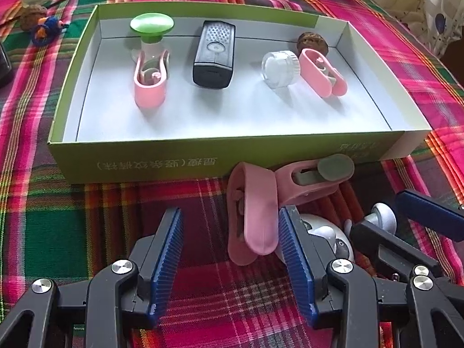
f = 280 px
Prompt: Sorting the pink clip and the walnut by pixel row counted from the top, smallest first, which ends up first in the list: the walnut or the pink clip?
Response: the walnut

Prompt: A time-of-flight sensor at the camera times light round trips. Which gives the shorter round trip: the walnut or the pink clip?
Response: the pink clip

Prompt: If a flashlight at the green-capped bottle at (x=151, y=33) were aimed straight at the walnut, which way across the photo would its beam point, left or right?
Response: right

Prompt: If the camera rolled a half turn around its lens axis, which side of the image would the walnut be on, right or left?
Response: left

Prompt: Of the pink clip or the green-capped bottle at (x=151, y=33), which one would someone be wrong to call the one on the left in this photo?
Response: the pink clip

